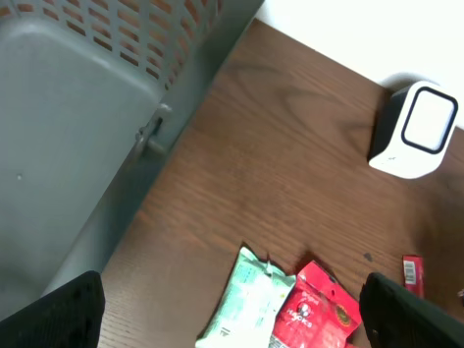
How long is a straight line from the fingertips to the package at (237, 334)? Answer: roughly 324 mm
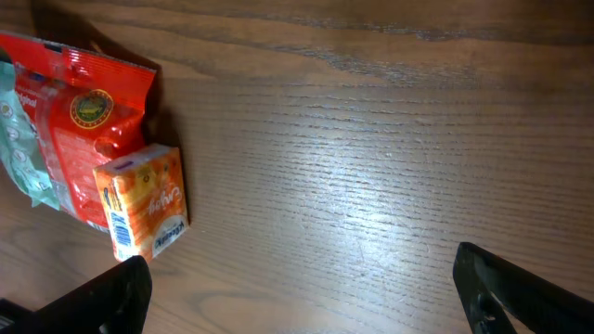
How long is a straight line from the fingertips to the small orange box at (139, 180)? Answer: roughly 137 mm
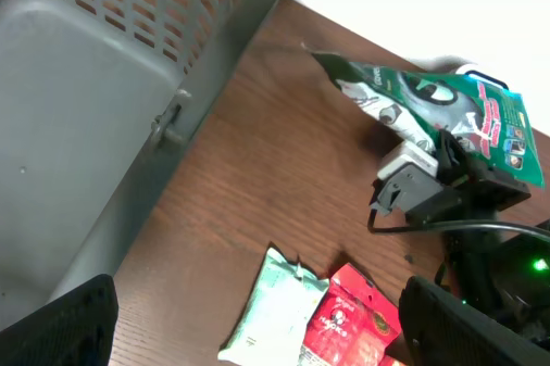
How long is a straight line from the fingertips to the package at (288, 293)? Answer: roughly 322 mm
